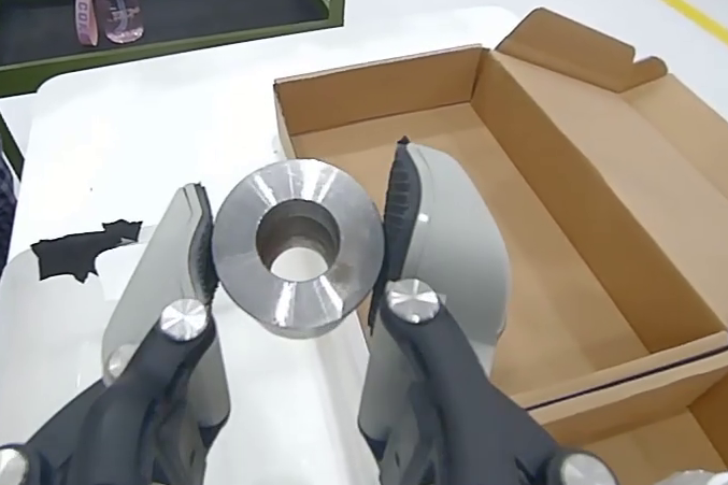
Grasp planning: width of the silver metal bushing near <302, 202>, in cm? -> Close to 3.8 centimetres.
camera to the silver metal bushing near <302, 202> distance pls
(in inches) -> Maybe 4.6 inches.
